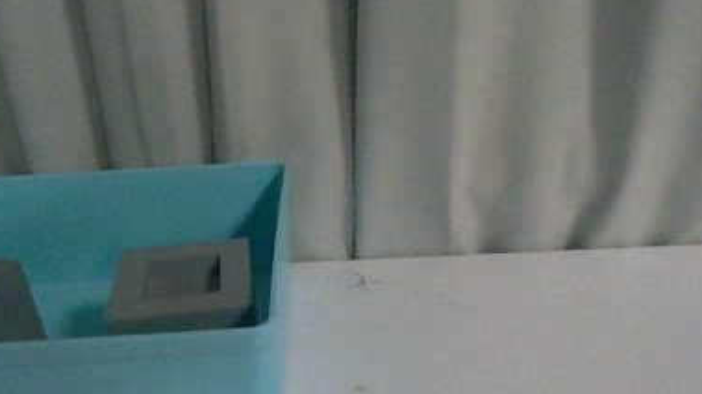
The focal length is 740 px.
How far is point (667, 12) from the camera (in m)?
0.54
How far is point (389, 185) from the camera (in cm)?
61.5
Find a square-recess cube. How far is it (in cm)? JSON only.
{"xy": [167, 287], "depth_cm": 48.3}
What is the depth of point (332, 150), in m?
0.60
